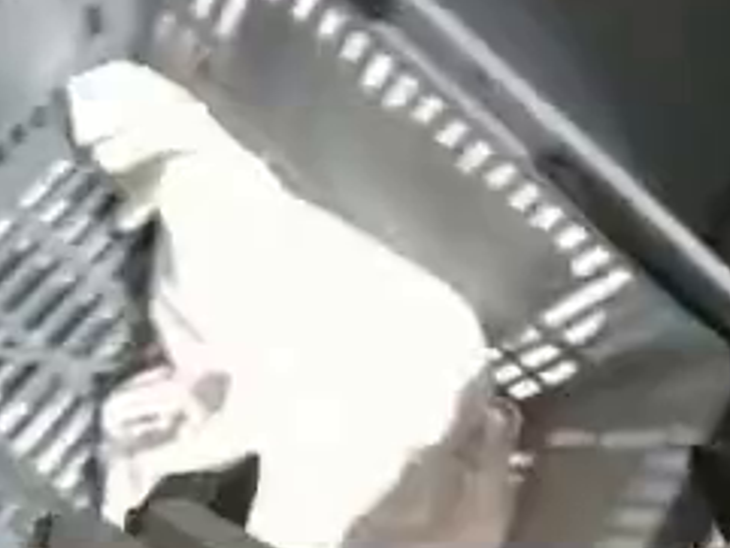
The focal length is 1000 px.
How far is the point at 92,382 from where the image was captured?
598mm

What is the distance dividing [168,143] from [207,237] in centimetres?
7.1

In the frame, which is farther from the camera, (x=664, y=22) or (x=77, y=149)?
(x=664, y=22)

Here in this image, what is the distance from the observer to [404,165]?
0.55 meters

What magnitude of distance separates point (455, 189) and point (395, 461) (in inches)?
6.20

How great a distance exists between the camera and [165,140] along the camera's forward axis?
0.61 m

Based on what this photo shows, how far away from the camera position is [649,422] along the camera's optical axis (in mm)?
521

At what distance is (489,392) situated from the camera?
60.2 centimetres

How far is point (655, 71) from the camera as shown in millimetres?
780

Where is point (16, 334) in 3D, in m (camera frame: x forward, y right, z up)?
(0.597, -0.200, -0.035)

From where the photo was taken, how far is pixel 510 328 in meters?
0.59

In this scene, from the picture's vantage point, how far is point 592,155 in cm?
47.1

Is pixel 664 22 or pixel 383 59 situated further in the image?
pixel 664 22

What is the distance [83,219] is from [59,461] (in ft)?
0.48

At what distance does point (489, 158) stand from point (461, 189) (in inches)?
1.29

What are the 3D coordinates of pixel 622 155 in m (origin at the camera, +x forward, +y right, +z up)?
(0.757, 0.199, 0.091)

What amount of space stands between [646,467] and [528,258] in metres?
0.13

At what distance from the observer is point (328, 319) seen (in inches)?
22.74

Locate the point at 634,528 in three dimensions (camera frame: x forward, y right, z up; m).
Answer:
(0.491, 0.134, -0.126)

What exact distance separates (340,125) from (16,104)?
0.18m

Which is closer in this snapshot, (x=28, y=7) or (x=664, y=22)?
(x=28, y=7)
